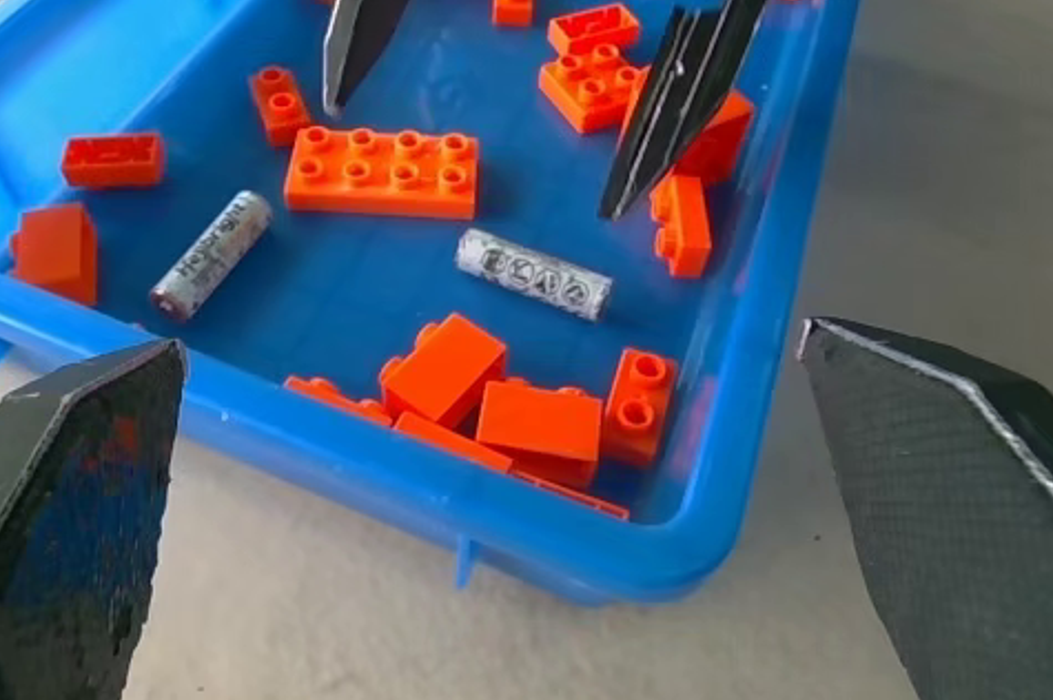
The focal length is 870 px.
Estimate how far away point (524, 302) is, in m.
0.254
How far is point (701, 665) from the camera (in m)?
0.199
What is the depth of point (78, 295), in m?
0.250
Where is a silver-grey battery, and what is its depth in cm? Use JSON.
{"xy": [517, 269], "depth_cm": 24.9}
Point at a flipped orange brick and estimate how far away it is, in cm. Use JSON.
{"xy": [433, 384], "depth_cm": 22.2}
